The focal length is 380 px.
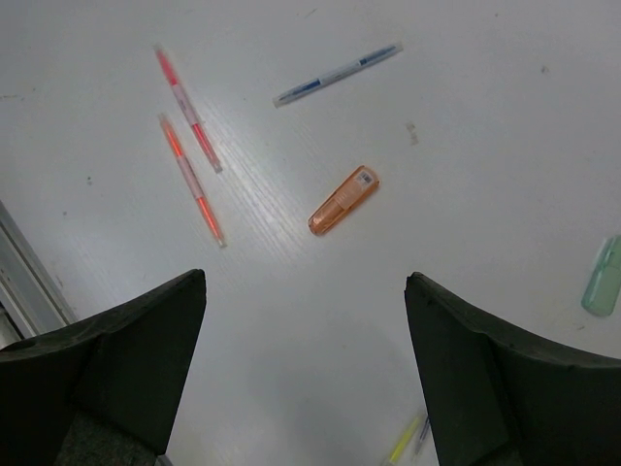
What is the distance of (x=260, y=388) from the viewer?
36.6 centimetres

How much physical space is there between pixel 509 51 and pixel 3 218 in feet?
1.850

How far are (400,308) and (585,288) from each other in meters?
0.194

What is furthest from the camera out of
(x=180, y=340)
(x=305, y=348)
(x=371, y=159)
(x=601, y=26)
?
(x=601, y=26)

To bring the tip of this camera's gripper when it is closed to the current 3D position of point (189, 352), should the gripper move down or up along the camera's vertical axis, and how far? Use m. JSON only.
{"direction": "down", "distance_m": 0.024}

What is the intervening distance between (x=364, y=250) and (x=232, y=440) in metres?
0.221

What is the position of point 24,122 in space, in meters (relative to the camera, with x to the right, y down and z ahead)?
(-0.307, -0.112, 0.392)

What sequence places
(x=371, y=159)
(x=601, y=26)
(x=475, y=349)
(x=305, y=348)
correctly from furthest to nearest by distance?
(x=601, y=26) > (x=371, y=159) > (x=305, y=348) > (x=475, y=349)

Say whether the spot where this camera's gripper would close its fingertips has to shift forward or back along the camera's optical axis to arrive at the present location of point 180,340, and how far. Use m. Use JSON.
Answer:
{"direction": "back", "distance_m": 0.026}

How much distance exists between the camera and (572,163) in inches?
15.93

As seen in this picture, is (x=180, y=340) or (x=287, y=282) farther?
(x=287, y=282)

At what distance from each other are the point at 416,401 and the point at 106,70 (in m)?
0.467

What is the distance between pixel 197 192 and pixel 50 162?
6.16 inches

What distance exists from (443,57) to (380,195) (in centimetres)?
17.2

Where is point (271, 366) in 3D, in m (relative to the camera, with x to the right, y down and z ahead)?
(-0.046, 0.132, 0.369)

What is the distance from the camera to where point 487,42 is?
420mm

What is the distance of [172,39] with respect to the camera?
0.409 meters

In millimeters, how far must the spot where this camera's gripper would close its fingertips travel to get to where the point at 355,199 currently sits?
241

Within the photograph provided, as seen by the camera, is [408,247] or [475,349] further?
[408,247]

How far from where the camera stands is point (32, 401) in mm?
61

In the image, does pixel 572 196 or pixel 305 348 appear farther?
pixel 572 196

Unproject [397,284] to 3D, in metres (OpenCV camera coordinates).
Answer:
(0.079, 0.055, 0.382)

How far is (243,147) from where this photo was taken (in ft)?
1.299

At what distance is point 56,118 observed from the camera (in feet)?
1.291

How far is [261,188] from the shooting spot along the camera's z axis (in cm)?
39.1

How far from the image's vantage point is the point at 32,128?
0.392 metres

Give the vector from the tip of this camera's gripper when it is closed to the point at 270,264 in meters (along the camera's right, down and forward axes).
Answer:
(-0.043, 0.015, 0.232)
